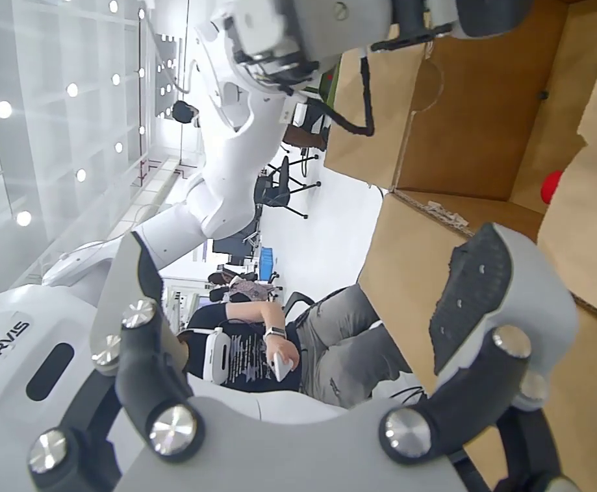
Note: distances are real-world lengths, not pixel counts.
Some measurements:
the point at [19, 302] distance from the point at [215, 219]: 260 millimetres
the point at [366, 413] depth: 63 millimetres
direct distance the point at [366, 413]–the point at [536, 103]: 404 millimetres
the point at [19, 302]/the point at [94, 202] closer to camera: the point at [19, 302]
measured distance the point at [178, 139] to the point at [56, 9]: 2701 millimetres
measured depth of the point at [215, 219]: 399 millimetres
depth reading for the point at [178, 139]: 6004 millimetres
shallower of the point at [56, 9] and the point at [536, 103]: the point at [536, 103]
